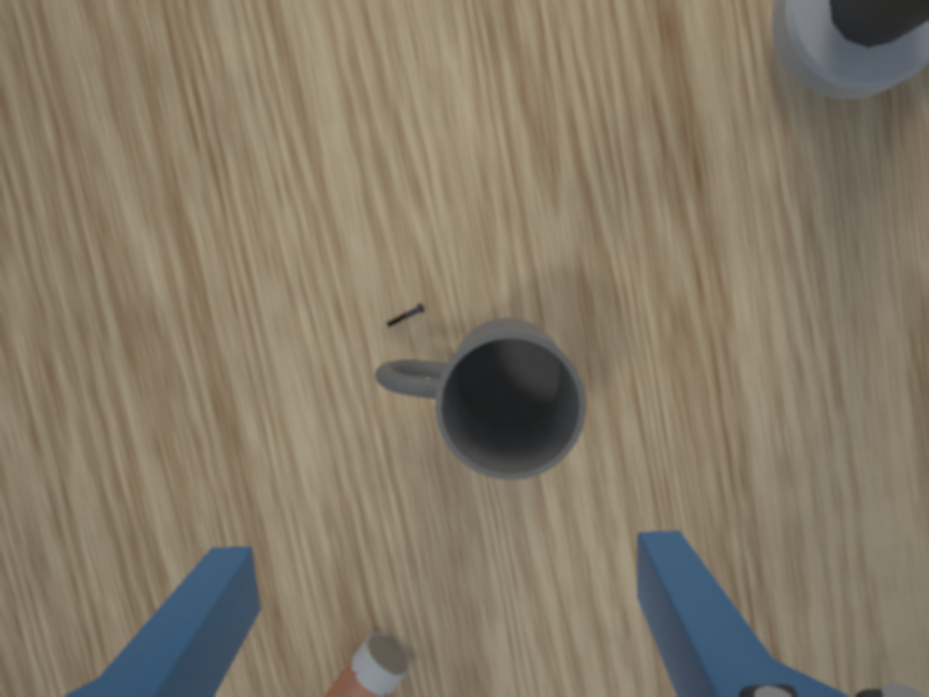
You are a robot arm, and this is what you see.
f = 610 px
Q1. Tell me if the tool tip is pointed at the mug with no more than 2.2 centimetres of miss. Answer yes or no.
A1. No

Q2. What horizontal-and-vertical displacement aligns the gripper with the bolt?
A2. Move 3.7 centimetres to the left and 0.4 centimetres up to align with the bolt.

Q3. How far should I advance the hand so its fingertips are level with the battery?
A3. 20.9 centimetres in the pointing direction.

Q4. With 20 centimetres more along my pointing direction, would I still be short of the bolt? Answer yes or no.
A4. Yes

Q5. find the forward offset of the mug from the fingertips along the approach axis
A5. I'd say 25.4 centimetres.

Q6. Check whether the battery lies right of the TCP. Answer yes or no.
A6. No

